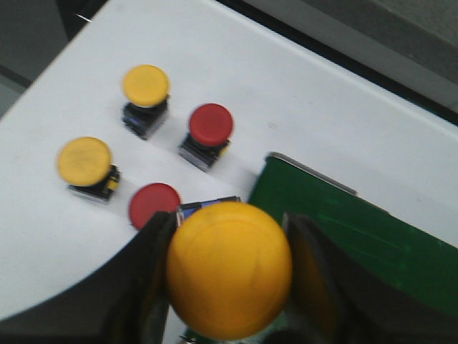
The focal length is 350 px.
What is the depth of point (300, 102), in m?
0.394
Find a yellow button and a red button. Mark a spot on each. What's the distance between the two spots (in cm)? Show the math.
Yellow button: at (145, 85), depth ≈ 28.4 cm
Red button: at (210, 122), depth ≈ 28.3 cm
Offset in the image plane ≈ 6.0 cm
Depth offset = 28.4 - 28.3 = 0.1 cm
Straight-line distance = √(offset in the image plane² + depth offset²) = √(6.0² + 0.1²) = 6.0 cm
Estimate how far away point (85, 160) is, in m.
0.255
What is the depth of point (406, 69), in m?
0.394
